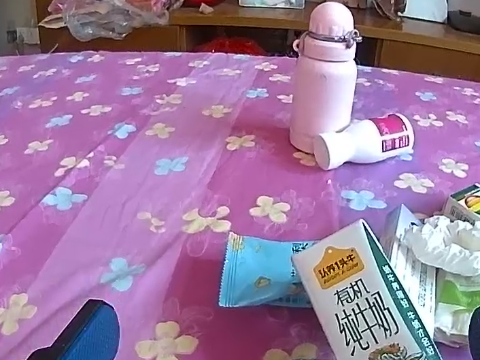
Since the toppled white bottle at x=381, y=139 won't move, the blue wrapper must go to the right in the image to meet it.
Toward the blue wrapper, the toppled white bottle must move in the image in this vertical direction: down.
the depth move for the toppled white bottle to reach the blue wrapper, relative to the camera, is closer
The toppled white bottle at x=381, y=139 is offset from the pink flask at x=324, y=80, in the camera's directions, by 62 mm right, 60 mm down and 15 mm forward.
